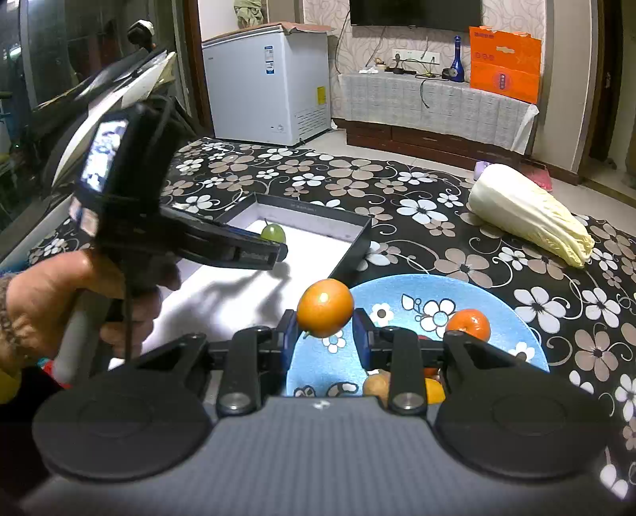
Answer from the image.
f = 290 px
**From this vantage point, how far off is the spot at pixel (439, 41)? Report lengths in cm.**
155.3 centimeters.

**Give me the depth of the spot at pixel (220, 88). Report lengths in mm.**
1946 millimeters.

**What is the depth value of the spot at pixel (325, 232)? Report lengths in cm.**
37.3 centimeters.

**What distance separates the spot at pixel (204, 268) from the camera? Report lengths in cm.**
34.1 centimeters.

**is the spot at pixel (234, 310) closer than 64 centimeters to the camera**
Yes.

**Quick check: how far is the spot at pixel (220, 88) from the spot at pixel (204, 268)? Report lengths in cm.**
211.6 centimeters.

